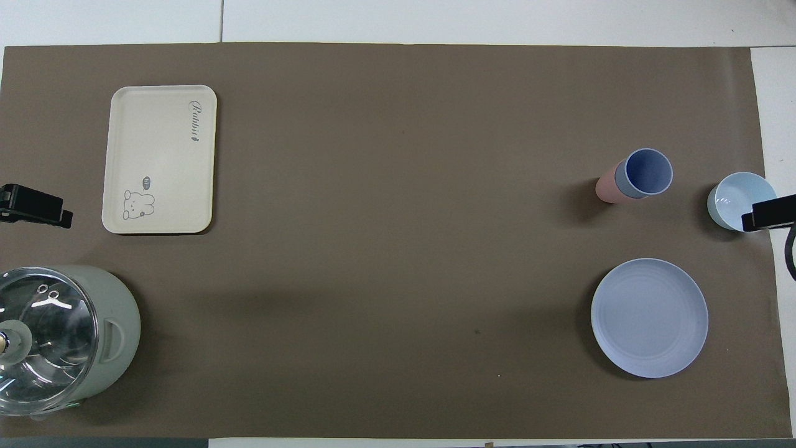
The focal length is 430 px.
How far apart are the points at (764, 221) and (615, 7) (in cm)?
65.5
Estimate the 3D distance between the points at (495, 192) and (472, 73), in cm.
25.5
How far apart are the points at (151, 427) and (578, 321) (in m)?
0.846
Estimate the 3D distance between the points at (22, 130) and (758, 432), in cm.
158.0
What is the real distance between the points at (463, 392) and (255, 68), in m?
0.781
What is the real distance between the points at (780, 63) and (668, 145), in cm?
30.1
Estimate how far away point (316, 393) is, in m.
0.819
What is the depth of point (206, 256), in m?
0.846
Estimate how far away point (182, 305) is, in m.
0.838
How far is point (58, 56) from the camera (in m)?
0.914
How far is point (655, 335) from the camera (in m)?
0.824
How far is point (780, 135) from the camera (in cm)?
87.7
